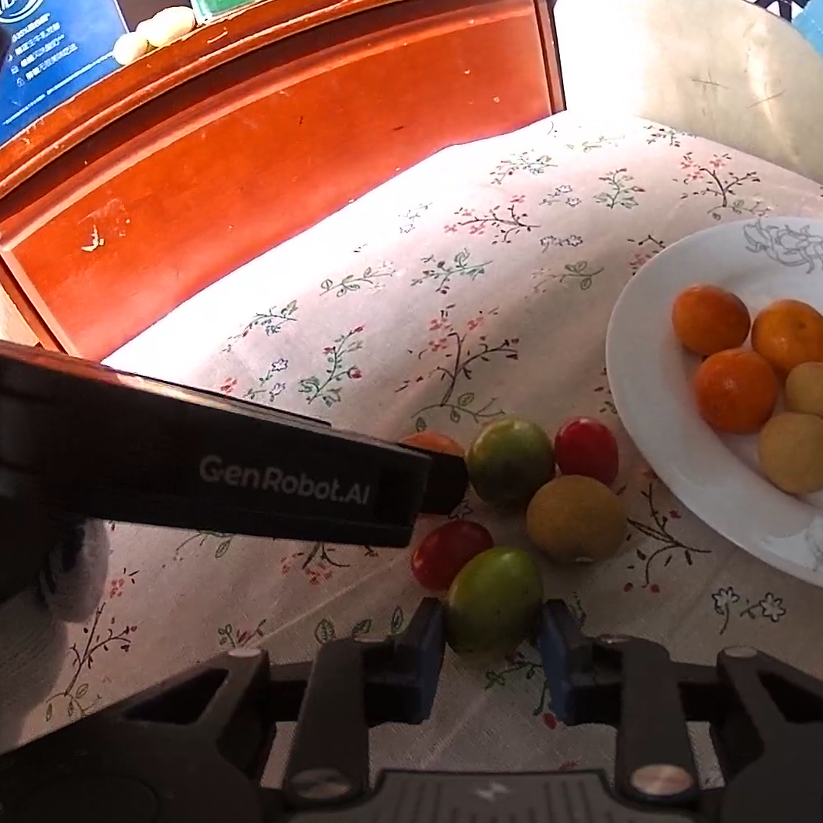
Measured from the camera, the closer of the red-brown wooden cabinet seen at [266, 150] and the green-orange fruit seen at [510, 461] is the green-orange fruit.
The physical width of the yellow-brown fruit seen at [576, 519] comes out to 3.1cm.
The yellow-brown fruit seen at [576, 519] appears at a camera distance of 16.9cm.
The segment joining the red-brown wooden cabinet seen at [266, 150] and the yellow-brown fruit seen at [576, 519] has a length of 32.9cm.
